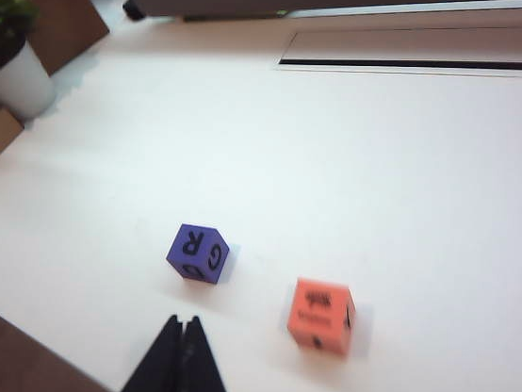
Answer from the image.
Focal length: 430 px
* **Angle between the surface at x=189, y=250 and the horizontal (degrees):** 1 degree
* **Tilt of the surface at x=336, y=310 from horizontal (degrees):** 2 degrees
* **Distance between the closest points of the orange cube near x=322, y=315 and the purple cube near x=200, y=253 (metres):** 0.111 meters
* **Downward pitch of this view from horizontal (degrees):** 50 degrees
